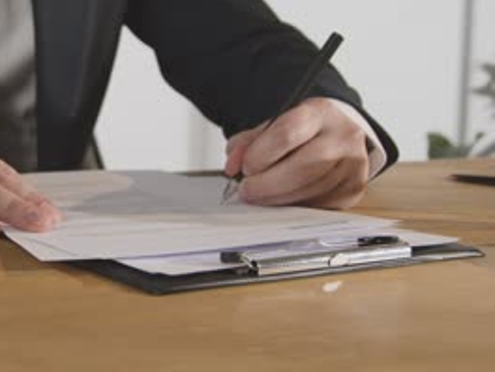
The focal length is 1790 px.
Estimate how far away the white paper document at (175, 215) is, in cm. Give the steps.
Edge pixels: (5, 227), (385, 227)
Real size: about 26.6 cm
Size in pixels = 385 - 5 = 380 px
Distance from the camera = focal length * real size / size in pixels = 1790 * 26.6 / 380 = 125.3 cm
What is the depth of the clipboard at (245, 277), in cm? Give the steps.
Edge pixels: (95, 274), (483, 253)
Real size: about 24.5 cm
Size in pixels = sqrt((483 - 95)^2 + (274 - 253)^2) = 389 px
Distance from the camera = focal length * real size / size in pixels = 1790 * 24.5 / 389 = 112.7 cm
